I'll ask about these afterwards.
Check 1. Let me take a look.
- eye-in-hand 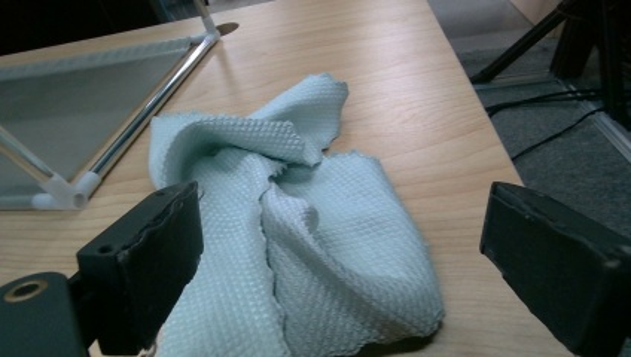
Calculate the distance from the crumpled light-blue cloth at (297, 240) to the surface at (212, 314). 46 mm
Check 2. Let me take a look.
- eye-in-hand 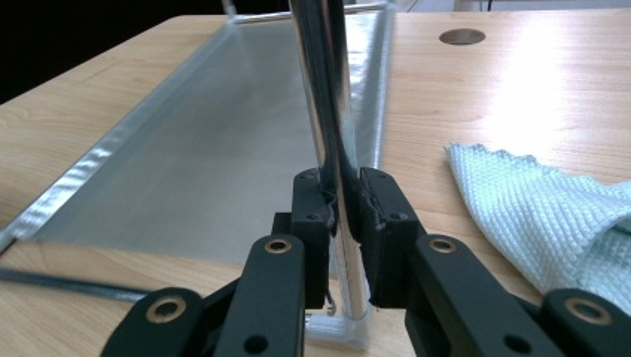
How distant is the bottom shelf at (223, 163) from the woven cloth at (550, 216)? 221 mm
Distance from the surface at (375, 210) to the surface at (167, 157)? 253 mm
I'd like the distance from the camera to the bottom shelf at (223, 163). 268 mm
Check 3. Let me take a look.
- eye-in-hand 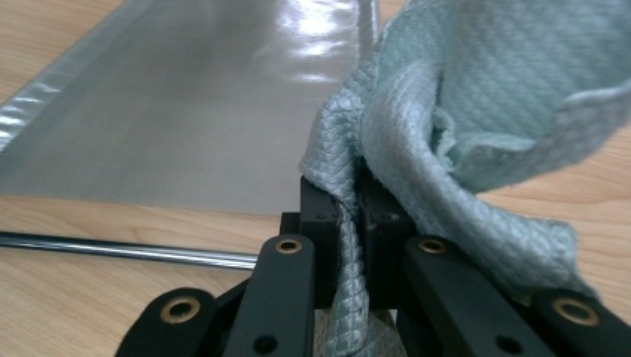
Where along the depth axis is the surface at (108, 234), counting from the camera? 166 mm
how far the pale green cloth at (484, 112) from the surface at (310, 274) 56 mm
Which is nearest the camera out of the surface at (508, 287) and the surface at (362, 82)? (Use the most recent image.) the surface at (508, 287)
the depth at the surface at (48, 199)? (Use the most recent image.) 181 mm
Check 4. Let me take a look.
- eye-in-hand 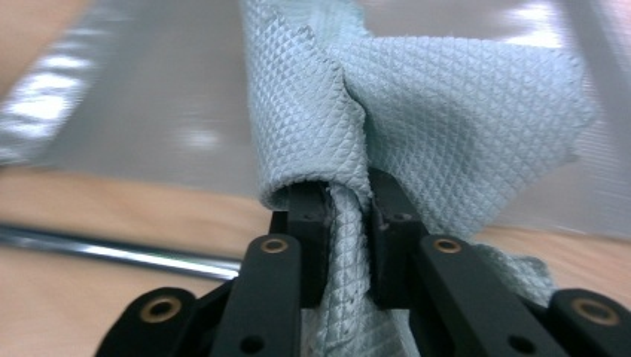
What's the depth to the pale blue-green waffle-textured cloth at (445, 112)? 85 mm
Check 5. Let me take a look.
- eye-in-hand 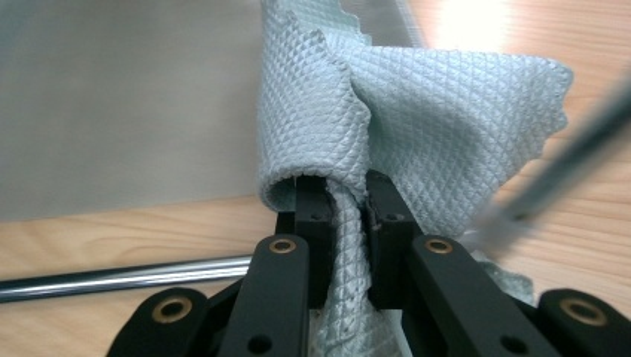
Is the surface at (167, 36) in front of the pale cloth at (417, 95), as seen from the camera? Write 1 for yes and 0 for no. 0
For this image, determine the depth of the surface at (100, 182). 136 mm
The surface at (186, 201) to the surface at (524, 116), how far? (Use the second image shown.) 268 mm
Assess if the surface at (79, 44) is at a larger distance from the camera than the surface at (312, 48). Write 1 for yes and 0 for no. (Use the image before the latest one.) 1
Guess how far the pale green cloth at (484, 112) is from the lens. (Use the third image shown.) 77 mm
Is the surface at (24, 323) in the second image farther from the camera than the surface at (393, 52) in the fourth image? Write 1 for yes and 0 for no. 1
